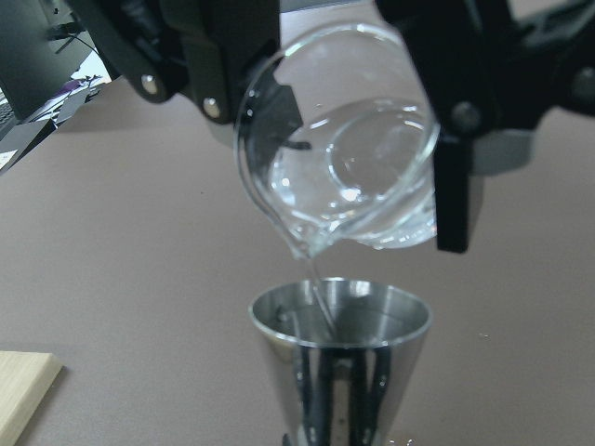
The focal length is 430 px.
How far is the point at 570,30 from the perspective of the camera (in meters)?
0.066

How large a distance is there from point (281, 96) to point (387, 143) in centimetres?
3.0

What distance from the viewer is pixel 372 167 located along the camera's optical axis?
110 millimetres

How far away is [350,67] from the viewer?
0.359 feet

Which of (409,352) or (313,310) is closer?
(409,352)

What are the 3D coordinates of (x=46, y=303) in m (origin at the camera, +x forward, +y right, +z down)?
(0.400, -0.233, 0.072)

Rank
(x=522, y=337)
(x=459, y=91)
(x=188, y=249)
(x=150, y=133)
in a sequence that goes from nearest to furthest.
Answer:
1. (x=459, y=91)
2. (x=522, y=337)
3. (x=188, y=249)
4. (x=150, y=133)

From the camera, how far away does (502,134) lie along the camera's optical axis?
0.263 ft

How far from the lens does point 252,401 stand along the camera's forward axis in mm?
287

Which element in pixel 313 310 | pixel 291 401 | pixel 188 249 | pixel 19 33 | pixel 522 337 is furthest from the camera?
pixel 19 33

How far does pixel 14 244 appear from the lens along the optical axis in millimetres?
485

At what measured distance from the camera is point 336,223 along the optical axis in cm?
10.7

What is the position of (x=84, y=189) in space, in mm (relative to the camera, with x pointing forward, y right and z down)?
(559, -277, -47)

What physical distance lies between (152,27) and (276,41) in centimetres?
3.2

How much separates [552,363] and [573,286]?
0.072 m

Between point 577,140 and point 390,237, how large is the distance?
1.432 feet

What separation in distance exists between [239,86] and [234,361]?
24.9cm

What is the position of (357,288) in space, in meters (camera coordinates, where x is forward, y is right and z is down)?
(0.126, 0.017, 0.018)

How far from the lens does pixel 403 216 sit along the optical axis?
10.9 centimetres

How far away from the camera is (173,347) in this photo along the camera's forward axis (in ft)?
1.097

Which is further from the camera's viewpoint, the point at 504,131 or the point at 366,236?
the point at 366,236

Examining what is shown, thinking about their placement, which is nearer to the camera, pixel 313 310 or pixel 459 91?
pixel 459 91

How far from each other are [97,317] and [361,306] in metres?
0.319
